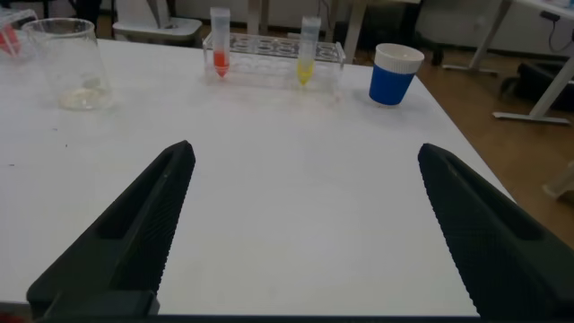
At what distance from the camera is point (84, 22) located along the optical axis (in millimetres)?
413

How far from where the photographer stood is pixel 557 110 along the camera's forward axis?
231.9 cm

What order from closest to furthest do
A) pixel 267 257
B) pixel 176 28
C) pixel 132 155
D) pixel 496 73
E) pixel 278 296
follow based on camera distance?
1. pixel 278 296
2. pixel 267 257
3. pixel 132 155
4. pixel 176 28
5. pixel 496 73

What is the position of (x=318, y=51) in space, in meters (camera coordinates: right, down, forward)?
(0.060, -0.200, 0.516)

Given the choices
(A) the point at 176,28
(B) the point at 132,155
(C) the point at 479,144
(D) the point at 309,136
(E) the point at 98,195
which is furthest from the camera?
(A) the point at 176,28

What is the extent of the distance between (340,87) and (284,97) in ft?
0.406

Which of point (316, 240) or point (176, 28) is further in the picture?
point (176, 28)

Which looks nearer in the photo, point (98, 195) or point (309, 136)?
point (98, 195)

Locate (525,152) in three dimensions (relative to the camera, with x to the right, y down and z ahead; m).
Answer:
(1.499, -0.071, 1.797)

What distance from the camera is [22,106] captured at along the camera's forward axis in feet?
1.382

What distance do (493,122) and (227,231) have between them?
2390 millimetres

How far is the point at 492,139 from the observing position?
1.888 metres

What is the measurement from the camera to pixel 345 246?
28.9cm

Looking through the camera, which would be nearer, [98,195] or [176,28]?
[98,195]

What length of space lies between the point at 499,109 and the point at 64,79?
272.6 centimetres

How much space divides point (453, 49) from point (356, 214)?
383.8 cm

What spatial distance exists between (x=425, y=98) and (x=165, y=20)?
216.6 cm

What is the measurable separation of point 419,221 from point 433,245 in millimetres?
32

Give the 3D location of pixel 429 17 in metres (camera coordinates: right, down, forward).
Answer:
(1.609, -1.637, 3.217)

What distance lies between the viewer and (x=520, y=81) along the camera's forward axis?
2.415m

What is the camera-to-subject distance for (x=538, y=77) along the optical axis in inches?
89.42

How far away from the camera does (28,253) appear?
251 millimetres

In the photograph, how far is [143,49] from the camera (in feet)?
2.053
